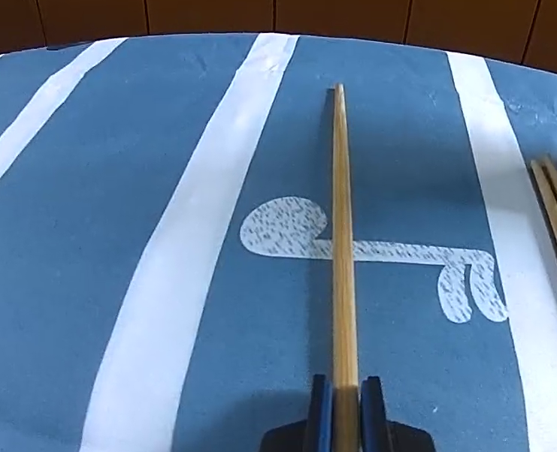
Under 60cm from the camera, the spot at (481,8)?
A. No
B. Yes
A

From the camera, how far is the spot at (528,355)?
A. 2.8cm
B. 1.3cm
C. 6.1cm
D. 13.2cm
D

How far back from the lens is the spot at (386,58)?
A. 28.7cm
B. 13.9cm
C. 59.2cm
A

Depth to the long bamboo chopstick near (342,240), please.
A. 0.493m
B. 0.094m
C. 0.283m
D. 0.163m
D

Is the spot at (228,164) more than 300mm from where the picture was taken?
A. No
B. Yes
A

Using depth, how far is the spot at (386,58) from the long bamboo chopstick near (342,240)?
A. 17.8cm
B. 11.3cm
A

